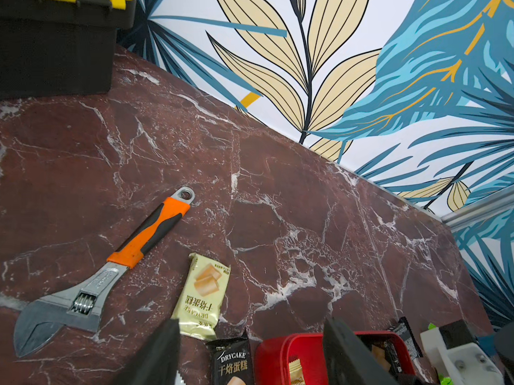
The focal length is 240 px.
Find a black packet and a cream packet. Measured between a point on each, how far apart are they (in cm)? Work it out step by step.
Black packet: at (233, 368), depth ~ 23.4 cm
Cream packet: at (205, 297), depth ~ 25.6 cm
Gap in the image plane ~ 6.3 cm
Depth gap = 25.6 - 23.4 = 2.2 cm
Distance = sqrt(gap in the image plane**2 + depth gap**2) = sqrt(6.3**2 + 2.2**2) = 6.7 cm
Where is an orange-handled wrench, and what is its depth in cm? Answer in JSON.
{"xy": [100, 278], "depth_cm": 22.6}
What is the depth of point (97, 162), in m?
0.287
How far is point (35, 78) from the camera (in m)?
0.265
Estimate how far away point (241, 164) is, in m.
0.401
